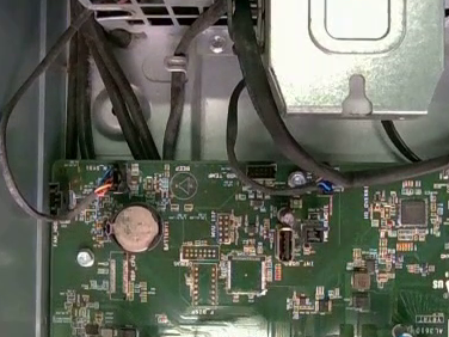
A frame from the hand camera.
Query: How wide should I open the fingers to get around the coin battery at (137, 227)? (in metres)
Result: roughly 0.022 m
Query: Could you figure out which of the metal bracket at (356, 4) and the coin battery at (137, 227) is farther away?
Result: the coin battery
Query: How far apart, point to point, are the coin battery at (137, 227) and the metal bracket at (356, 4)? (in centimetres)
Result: roughly 12.8 cm
